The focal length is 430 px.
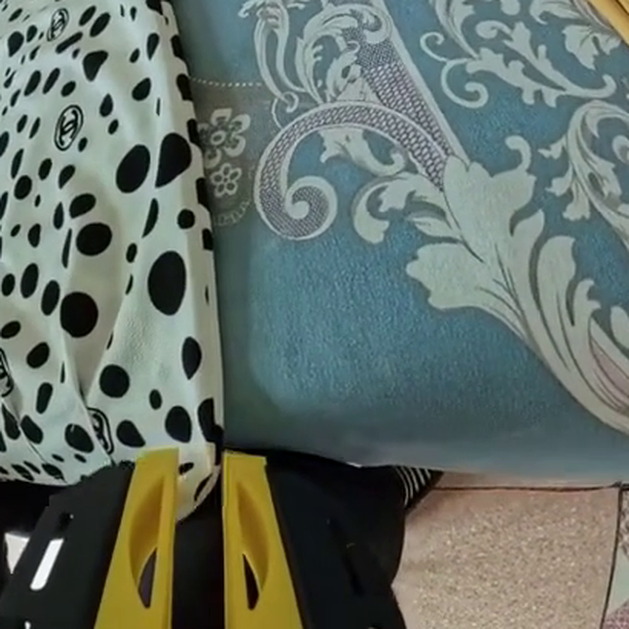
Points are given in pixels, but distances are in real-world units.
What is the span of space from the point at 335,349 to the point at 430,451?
65mm

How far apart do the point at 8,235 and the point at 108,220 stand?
130mm

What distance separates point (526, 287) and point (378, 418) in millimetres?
84

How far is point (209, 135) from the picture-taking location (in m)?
0.247

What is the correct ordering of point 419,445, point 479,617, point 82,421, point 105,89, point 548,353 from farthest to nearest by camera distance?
point 479,617
point 105,89
point 82,421
point 419,445
point 548,353

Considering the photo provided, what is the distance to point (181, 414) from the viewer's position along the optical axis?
0.203m

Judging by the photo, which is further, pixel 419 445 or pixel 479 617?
pixel 479 617

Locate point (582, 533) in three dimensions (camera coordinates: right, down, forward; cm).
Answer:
(46.0, 30.2, 58.8)

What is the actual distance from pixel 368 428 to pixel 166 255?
13.5cm

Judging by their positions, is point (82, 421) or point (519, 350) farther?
point (82, 421)

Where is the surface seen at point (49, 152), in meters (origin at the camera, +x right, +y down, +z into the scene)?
(-0.200, -0.148, 0.309)

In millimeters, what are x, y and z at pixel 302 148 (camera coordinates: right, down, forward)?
(-3, -84, 220)

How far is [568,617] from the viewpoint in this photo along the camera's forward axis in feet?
1.844

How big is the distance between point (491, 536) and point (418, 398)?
0.614 meters

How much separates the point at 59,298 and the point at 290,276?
0.168 metres

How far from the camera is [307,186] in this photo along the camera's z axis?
21.4cm

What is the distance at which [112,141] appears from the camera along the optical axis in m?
0.279

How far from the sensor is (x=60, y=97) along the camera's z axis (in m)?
0.316

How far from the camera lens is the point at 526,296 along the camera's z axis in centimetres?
16.8

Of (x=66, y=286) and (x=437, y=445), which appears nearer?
(x=437, y=445)

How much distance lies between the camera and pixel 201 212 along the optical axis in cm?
22.8

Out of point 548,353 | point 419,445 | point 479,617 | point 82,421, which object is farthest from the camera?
point 479,617

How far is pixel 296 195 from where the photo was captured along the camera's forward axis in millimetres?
216
